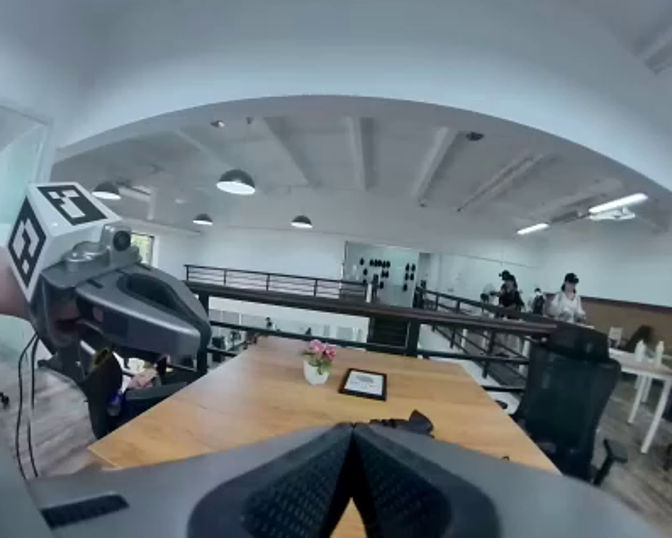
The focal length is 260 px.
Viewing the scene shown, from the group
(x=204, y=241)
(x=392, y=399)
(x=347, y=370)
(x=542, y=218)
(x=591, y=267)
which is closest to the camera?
(x=392, y=399)

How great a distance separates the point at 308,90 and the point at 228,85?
1.786ft

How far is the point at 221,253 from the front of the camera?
21.696 feet

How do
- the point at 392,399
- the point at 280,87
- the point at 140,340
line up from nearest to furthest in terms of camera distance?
the point at 140,340 < the point at 392,399 < the point at 280,87

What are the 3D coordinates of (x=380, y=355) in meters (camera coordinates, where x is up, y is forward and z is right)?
(-0.414, 1.168, 0.215)

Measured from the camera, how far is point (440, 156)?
13.406ft

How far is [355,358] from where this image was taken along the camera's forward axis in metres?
1.082

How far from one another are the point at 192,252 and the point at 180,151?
288.9 centimetres

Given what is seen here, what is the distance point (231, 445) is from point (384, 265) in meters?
6.417

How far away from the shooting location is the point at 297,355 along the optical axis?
104.4 cm

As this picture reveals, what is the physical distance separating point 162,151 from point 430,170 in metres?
5.180

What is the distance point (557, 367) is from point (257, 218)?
640.9cm

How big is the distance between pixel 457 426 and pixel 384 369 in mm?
434

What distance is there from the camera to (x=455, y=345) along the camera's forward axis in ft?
12.605

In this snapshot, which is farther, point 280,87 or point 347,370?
point 280,87

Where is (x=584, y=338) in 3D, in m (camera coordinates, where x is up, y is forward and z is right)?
(-0.323, 0.964, 1.298)

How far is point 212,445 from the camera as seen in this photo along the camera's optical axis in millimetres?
426

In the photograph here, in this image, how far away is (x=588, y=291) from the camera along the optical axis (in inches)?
151.12

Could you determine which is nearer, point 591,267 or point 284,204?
point 591,267

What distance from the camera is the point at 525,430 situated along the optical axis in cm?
97.0

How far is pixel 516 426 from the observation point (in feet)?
1.839

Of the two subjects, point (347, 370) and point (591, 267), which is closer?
point (347, 370)

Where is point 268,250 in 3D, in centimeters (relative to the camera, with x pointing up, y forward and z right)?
(49.1, 649.3, -170.3)
